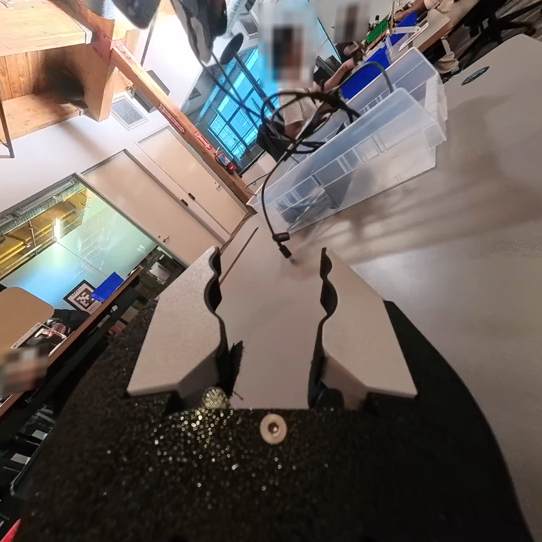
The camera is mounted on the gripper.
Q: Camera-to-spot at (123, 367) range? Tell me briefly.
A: Close to 0.066 m.
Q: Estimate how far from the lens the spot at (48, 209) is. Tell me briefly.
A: Close to 3.175 m.
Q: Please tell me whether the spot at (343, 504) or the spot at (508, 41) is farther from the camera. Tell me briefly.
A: The spot at (508, 41) is farther.
